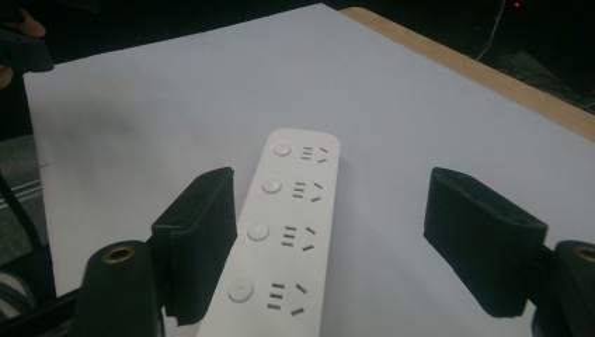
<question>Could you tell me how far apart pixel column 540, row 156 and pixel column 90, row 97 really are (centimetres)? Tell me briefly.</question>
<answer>It's about 52.6 cm.</answer>
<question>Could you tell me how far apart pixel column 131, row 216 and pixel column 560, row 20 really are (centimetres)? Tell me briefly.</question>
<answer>It's about 232.1 cm.</answer>
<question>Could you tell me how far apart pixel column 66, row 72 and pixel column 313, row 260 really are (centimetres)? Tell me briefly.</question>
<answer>It's about 43.2 cm.</answer>
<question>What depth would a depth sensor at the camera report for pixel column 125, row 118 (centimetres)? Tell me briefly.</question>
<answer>Estimated at 34.8 cm.</answer>
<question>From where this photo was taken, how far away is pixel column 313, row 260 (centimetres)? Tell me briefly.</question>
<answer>About 20.2 cm.</answer>
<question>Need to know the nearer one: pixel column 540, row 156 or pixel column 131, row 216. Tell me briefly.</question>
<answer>Pixel column 131, row 216 is nearer.</answer>
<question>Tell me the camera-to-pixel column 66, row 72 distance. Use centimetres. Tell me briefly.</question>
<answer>Pixel column 66, row 72 sits about 41.2 cm away.</answer>
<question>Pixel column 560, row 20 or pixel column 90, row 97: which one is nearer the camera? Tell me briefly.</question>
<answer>Pixel column 90, row 97 sits closer.</answer>
